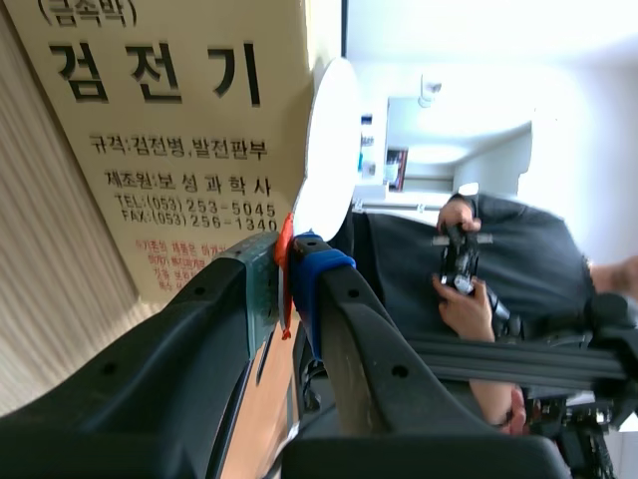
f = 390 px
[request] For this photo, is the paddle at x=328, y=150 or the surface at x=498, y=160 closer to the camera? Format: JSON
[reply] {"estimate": "paddle at x=328, y=150"}
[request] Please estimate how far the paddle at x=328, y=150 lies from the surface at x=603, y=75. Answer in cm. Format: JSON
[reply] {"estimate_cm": 277.2}
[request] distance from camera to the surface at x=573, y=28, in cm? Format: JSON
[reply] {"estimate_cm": 189.7}
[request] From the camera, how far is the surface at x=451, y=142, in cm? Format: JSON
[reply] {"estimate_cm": 272.2}
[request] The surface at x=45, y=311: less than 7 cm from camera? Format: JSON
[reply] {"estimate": false}
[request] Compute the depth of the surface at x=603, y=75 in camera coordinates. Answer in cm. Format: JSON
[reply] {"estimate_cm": 222.5}
